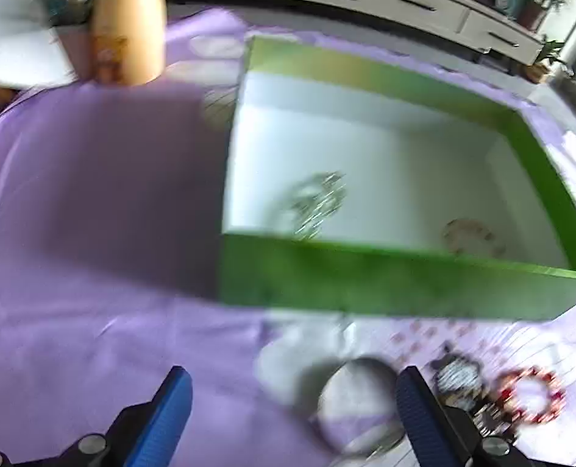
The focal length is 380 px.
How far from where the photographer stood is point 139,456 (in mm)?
67

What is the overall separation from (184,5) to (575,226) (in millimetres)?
1850

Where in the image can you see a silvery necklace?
[317,199]

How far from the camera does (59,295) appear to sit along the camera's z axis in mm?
193

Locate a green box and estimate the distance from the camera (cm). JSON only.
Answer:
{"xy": [389, 278], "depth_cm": 18.9}

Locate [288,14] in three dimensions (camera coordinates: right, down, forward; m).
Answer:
(0.000, -1.092, 1.629)

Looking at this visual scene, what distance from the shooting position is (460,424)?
7.8cm

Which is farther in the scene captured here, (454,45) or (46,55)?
(454,45)

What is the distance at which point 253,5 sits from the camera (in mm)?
1604

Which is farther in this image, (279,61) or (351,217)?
(279,61)

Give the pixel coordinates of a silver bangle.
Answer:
(353, 407)

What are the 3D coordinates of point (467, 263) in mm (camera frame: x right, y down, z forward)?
(93, 14, 177)

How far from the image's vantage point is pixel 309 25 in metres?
1.58

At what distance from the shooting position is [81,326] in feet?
0.61

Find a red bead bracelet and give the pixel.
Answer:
[533, 394]

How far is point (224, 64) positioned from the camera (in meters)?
0.38

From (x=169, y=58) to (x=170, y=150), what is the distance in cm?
16.7

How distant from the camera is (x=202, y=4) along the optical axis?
5.078 ft

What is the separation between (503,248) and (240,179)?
23.2cm

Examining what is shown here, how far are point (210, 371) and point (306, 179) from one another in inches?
6.46

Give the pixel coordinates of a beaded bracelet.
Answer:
(469,235)

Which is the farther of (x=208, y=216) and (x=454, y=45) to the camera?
(x=454, y=45)
